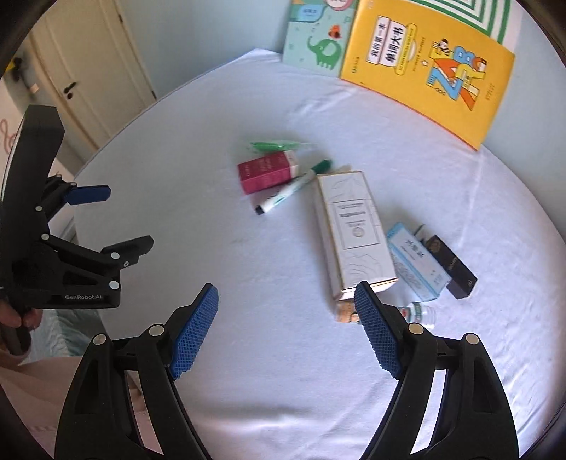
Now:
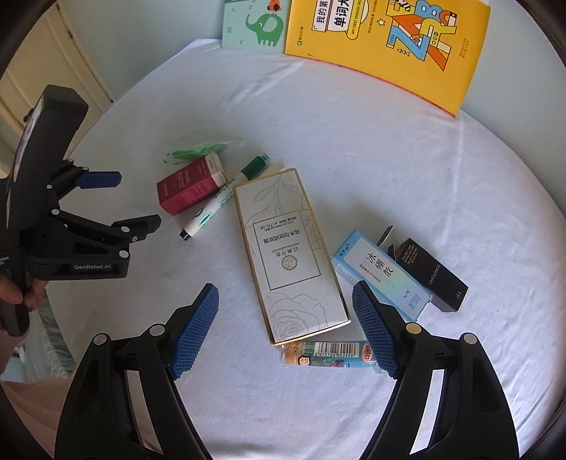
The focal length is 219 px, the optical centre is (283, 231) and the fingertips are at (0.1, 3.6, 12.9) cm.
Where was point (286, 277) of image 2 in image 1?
[356, 241]
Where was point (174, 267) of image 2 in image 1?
[245, 236]
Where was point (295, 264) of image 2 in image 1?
[362, 234]
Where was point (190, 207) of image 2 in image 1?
[266, 190]
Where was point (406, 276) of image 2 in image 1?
[433, 260]
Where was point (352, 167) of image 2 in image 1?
[394, 180]
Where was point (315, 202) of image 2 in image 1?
[374, 197]
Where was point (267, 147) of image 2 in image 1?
[331, 154]
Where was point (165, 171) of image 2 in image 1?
[245, 156]
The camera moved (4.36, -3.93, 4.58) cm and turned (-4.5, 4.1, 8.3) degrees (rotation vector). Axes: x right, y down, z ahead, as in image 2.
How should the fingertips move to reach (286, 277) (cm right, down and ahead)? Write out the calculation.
Match in image 1: (356, 241)
Lens distortion: small
With the camera's turn undone = (356, 241) rotated by (4.5, -4.1, -8.3) degrees = (339, 214)
Parallax in y = 214 - 277 = -63 px
Pixels from centre = 214 - 231 = -17 px
Depth = (focal length * move down - pixels from centre * move ahead) / parallax = (219 * (-3.93) - (-17) * 4.58) / (-63) = (-860.67 - (-77.86)) / (-63) = -782.81 / (-63) = 12.4 cm
Right of the camera = (x - centre x) * depth / focal length = (286 - 283) * 12.4 / 219 = 0.2 cm
Down from the camera = (y - centre y) * depth / focal length = (277 - 231) * 12.4 / 219 = 2.6 cm
Offset = (right, down, depth) - fingertips = (0.2, 2.6, 12.4) - (0.1, 3.6, 12.9) = (0.1, -1.0, -0.5) cm
Between the fingers? maybe
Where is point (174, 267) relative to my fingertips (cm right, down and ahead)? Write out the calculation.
Match in image 1: (245, 236)
Lens distortion: too large to triangulate
Depth ≈ 18.5 cm
Right of the camera ≈ -10.2 cm
Down from the camera ≈ 3.4 cm
Offset = (right, down, depth) - fingertips = (-10.2, 3.4, 18.5) - (0.1, 3.6, 12.9) = (-10.3, -0.2, 5.6) cm
Between the fingers? no
